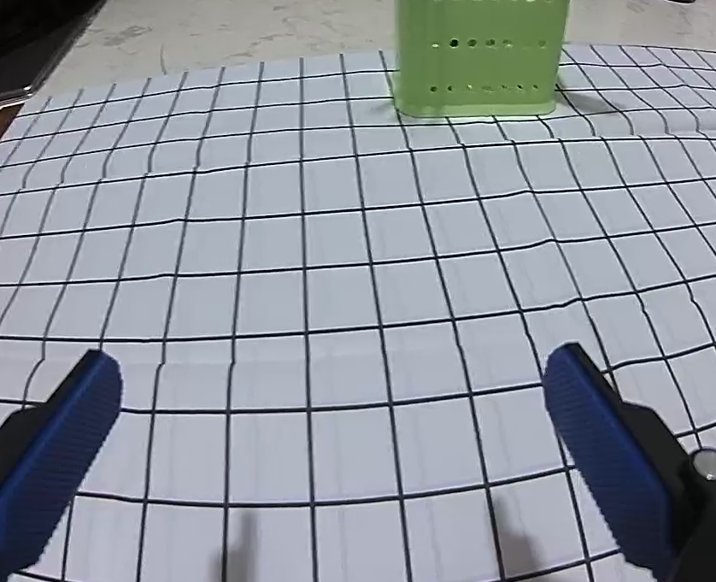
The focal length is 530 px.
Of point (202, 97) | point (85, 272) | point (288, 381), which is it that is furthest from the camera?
point (202, 97)

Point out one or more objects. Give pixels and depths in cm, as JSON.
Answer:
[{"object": "white grid cloth", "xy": [333, 276], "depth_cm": 31.1}, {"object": "green perforated utensil holder", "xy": [480, 37], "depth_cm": 35.6}]

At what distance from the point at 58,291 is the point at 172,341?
96mm

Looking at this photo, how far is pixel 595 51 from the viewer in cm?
48.9

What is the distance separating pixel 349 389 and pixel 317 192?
150 millimetres

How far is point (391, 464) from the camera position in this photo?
239 millimetres

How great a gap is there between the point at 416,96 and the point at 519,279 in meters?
0.18

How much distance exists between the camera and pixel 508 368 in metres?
0.27

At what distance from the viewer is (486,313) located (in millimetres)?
290

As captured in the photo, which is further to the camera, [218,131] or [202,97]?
[202,97]

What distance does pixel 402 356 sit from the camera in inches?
10.83

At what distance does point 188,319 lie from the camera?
0.956 feet

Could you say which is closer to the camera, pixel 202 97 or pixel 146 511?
pixel 146 511

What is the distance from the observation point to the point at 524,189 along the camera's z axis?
35.1cm

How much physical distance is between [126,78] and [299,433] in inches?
17.22

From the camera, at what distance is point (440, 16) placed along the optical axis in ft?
1.13

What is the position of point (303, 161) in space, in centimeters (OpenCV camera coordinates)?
(-3.9, -9.4, 37.5)

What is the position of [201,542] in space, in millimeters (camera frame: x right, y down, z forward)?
(-69, 117, 214)
